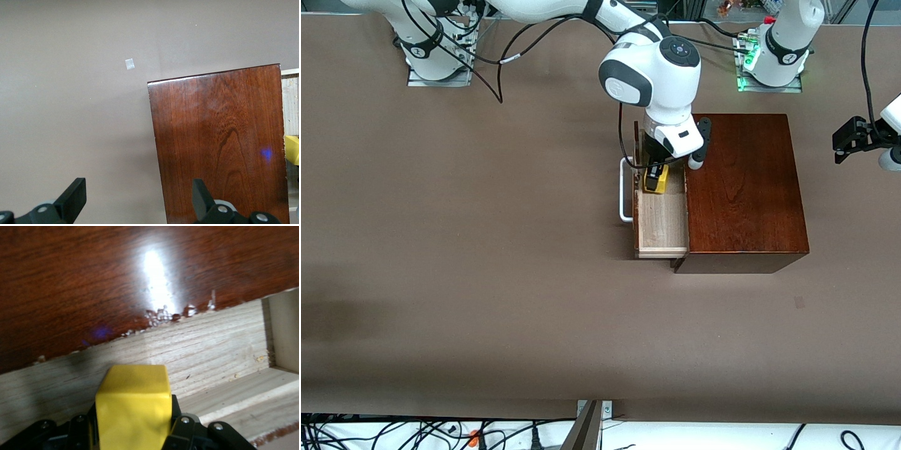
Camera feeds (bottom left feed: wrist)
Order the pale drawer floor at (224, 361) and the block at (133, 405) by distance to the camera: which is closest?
block
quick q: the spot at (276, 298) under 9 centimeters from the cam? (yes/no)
No
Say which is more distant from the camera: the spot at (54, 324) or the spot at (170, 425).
spot at (170, 425)
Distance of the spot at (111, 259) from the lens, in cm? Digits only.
8.3
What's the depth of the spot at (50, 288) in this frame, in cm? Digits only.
8.0
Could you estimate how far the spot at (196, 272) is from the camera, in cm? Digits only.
9.1
